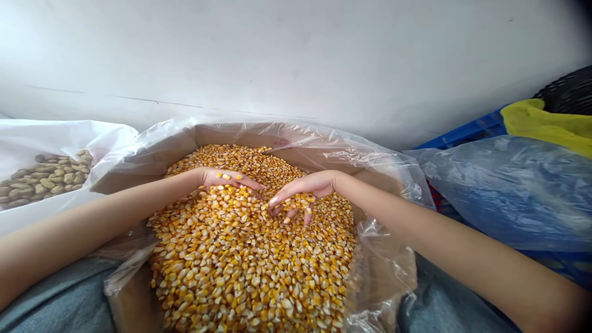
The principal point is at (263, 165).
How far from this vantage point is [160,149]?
24.8cm

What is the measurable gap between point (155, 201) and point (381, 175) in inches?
15.24

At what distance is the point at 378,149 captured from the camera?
28.1 cm

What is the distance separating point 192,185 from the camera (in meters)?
0.231

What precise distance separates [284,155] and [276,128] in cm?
11.8

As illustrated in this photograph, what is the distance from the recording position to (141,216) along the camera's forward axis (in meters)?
0.201

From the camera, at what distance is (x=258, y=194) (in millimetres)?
253

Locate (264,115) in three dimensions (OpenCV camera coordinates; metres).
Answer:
(0.002, -0.152, 0.334)

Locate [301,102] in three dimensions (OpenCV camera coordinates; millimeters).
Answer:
(89, -200, 348)

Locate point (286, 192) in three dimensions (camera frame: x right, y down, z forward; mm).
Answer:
(32, 52, 209)

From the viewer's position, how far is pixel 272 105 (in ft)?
1.111

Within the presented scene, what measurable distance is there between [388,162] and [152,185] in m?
0.397

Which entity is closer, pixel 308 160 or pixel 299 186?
pixel 299 186

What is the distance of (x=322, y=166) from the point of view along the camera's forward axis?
1.273 feet

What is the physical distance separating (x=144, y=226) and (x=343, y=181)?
310 millimetres

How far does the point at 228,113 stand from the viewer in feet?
1.055

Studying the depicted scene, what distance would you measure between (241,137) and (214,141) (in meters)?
0.063

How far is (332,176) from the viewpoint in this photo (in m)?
0.219

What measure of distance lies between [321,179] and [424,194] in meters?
0.159
